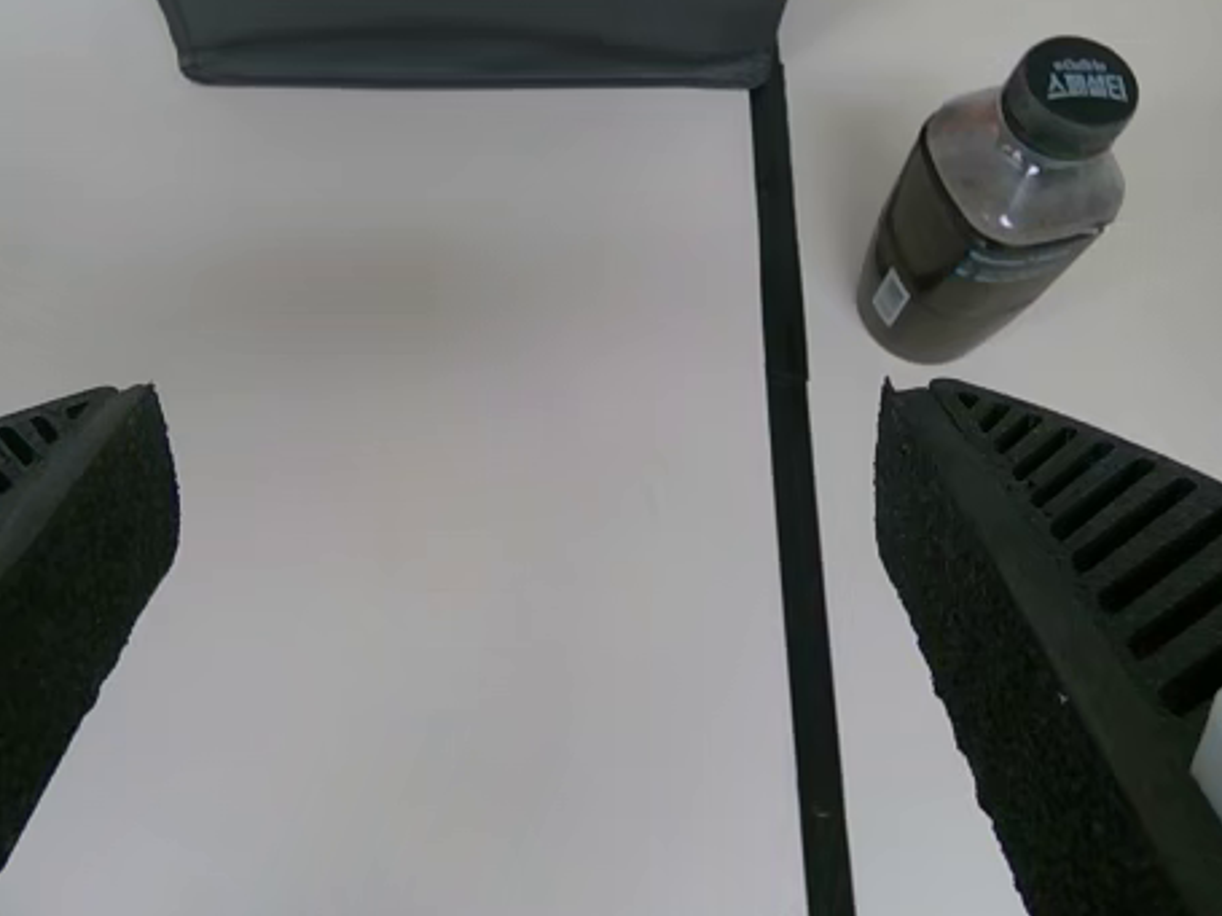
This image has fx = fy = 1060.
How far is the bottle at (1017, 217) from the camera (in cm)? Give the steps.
Real size ~ 7.4 cm
Edges: (927, 126), (1067, 267)
Size in pixels = sqrt((1067 - 927)**2 + (267 - 126)**2) = 199 px
Depth = focal length * real size / size in pixels = 1060 * 7.4 / 199 = 39.4 cm
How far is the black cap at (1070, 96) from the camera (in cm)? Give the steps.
Real size ~ 4.0 cm
Edges: (1032, 148), (1106, 49)
Size in pixels = sqrt((1106 - 1032)**2 + (148 - 49)**2) = 124 px
Depth = focal length * real size / size in pixels = 1060 * 4.0 / 124 = 34.2 cm
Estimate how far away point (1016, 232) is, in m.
0.37
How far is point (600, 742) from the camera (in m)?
0.41
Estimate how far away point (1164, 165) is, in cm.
53.4
